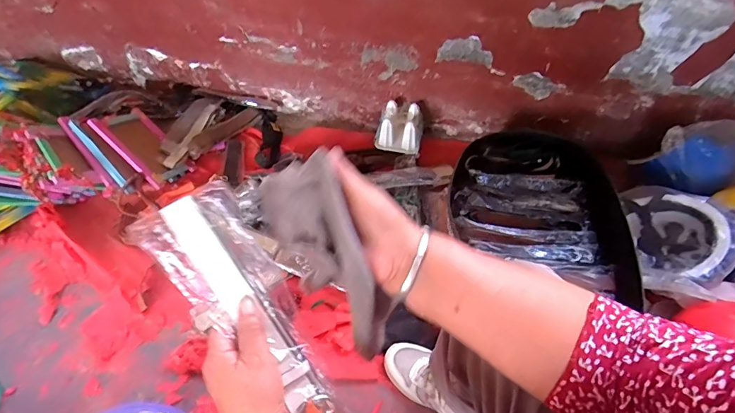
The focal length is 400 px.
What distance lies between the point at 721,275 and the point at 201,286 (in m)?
0.92

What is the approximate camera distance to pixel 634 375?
0.29m

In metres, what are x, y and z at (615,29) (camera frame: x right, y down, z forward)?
(0.540, -0.385, 0.868)

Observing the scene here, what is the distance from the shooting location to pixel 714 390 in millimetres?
236

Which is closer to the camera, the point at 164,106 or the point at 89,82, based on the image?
the point at 164,106

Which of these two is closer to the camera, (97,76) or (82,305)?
(82,305)

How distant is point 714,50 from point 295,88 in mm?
1013

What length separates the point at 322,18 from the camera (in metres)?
1.01

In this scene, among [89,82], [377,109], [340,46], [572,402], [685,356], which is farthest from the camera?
[89,82]

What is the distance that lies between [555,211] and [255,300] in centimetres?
76.4

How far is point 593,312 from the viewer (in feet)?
1.03

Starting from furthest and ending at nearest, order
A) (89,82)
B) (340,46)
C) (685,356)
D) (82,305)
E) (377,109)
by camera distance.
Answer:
(89,82) > (377,109) > (340,46) > (82,305) > (685,356)

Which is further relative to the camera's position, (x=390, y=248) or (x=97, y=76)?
(x=97, y=76)

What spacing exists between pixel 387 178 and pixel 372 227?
2.162 ft

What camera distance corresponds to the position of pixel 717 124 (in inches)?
34.82

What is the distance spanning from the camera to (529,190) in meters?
0.92

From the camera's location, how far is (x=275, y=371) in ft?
1.11

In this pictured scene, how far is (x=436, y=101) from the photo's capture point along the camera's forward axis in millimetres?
1126

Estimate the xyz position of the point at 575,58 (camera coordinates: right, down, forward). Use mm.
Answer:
(490, -348, 939)

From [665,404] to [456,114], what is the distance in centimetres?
97.3

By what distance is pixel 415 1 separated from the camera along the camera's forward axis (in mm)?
913

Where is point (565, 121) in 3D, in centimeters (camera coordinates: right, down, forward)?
(53.3, -22.9, 107.3)

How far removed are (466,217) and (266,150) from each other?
1.953 ft
